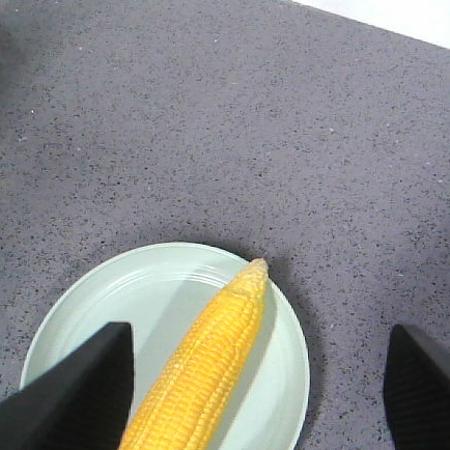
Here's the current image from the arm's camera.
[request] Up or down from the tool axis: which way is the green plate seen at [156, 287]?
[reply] down
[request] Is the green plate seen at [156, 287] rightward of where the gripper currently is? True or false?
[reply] False.
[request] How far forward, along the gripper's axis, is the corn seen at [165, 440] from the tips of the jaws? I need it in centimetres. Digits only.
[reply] 14.3
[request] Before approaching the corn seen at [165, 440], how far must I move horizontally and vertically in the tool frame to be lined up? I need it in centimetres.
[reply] 5.7 to the left and 15.5 down
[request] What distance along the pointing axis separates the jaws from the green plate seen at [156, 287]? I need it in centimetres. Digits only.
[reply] 25.4
